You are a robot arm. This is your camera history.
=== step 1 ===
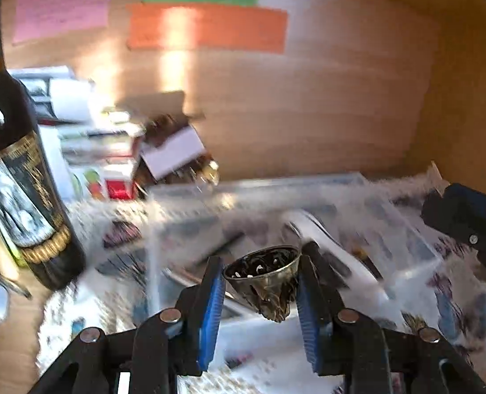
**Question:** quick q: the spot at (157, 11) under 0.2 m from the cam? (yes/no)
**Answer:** No.

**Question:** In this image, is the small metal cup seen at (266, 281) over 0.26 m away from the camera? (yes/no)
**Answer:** No.

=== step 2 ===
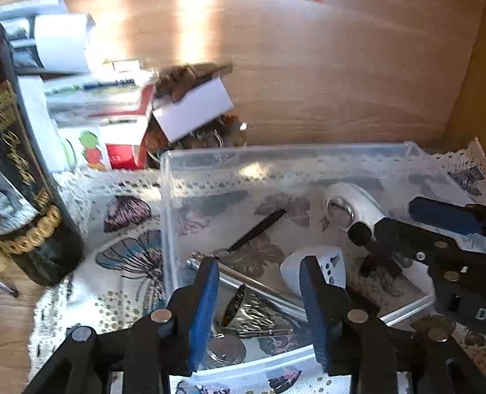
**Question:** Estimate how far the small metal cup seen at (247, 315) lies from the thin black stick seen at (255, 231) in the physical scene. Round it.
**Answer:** 0.08 m.

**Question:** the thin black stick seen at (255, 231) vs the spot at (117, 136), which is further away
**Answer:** The thin black stick seen at (255, 231).

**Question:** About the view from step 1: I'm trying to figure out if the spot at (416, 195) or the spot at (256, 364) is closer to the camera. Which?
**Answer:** The spot at (256, 364).

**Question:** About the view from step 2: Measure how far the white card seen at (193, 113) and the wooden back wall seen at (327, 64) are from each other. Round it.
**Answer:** 0.19 m.

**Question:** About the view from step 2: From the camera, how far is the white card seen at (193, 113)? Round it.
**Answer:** 0.24 m.

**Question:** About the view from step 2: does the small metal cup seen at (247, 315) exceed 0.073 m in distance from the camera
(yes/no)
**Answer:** Yes.

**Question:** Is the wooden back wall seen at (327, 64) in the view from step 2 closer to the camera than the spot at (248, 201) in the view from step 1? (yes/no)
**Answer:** Yes.

